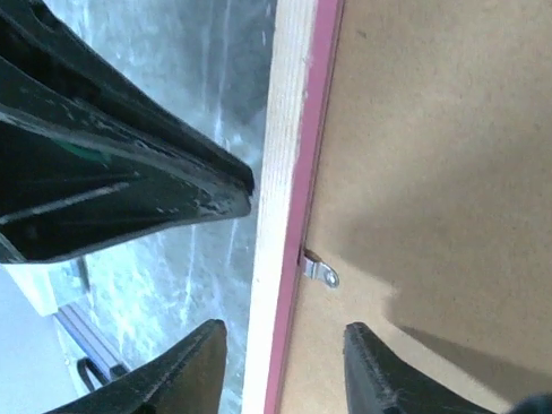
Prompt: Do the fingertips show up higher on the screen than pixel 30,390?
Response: Yep.

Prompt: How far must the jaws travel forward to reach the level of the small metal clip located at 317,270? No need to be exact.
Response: The remaining forward travel before the fingers are even with the small metal clip located at 317,270 is 3 centimeters.

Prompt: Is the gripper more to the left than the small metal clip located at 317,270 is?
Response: yep

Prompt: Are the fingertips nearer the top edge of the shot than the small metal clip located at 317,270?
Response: Nope.

